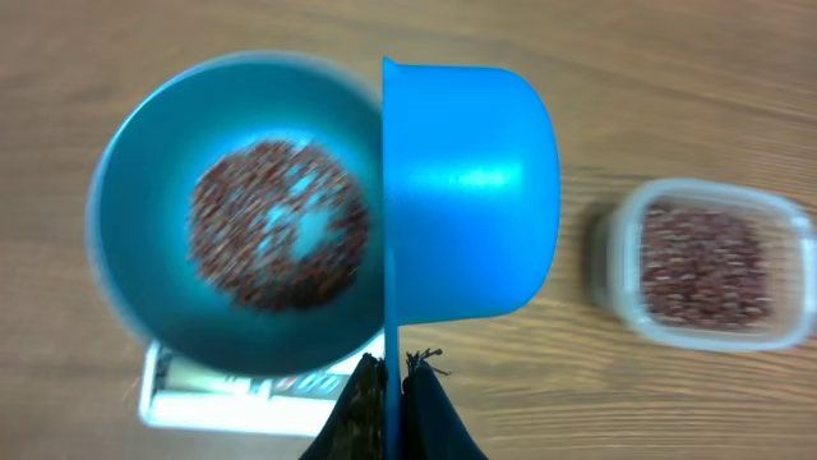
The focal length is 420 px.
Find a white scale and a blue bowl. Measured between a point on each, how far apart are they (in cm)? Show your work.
White scale: at (194, 398), depth ≈ 27.2 cm
Blue bowl: at (248, 97), depth ≈ 24.3 cm
Gap in the image plane ≈ 19.5 cm
Depth gap = 27.2 − 24.3 = 2.9 cm
Straight-line distance = √(gap in the image plane² + depth gap²) = √(19.5² + 2.9²) = 19.7 cm
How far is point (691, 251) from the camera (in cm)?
32.8
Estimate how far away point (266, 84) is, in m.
0.237
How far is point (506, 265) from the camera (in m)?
0.102
